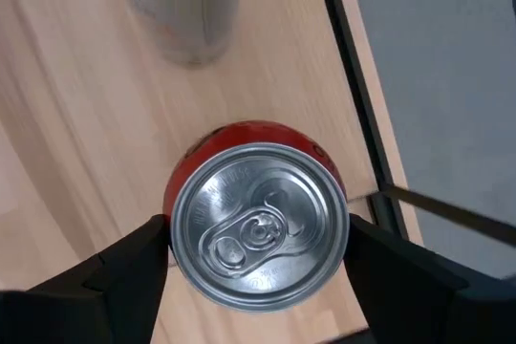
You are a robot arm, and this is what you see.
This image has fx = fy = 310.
how wide would u say the can near [256, 213] is
(in millimeters) Format: JSON
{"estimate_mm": 55}
